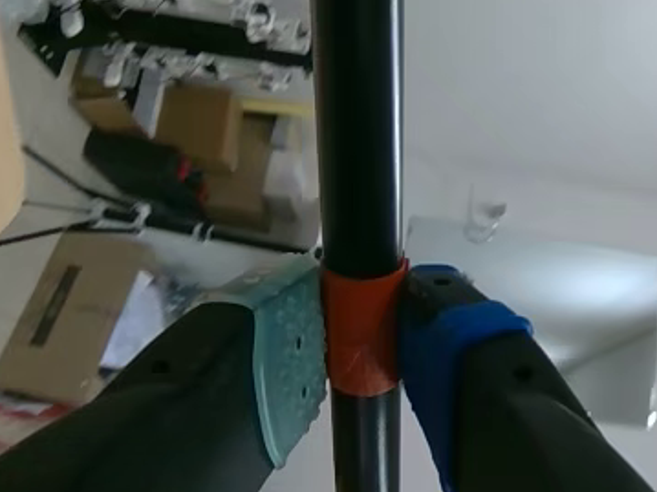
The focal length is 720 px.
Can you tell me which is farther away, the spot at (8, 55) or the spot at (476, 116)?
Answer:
the spot at (476, 116)
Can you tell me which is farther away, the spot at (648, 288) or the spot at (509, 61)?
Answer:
the spot at (648, 288)
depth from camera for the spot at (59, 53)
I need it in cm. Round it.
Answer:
approximately 186 cm
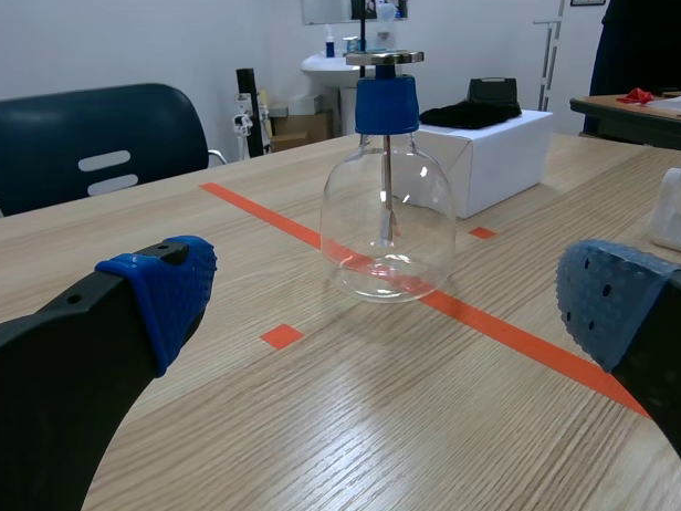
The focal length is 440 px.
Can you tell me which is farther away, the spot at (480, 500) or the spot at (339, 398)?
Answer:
the spot at (339, 398)
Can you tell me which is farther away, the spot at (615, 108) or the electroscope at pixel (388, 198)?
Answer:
the spot at (615, 108)
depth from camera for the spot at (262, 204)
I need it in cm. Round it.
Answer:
approximately 49 cm
